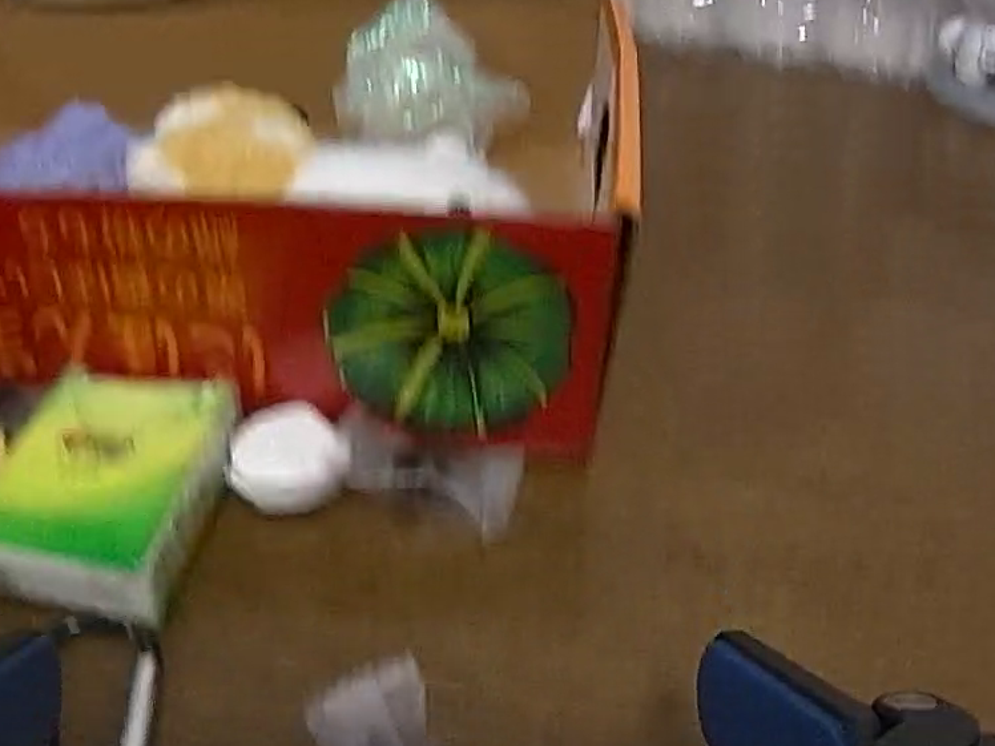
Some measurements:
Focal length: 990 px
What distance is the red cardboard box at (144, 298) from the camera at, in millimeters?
242 mm.

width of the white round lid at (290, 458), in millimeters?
29 mm.

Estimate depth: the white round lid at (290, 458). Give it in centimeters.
23.7 cm.

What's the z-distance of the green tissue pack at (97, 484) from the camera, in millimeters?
218 mm.

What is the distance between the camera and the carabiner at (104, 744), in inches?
7.3 in.

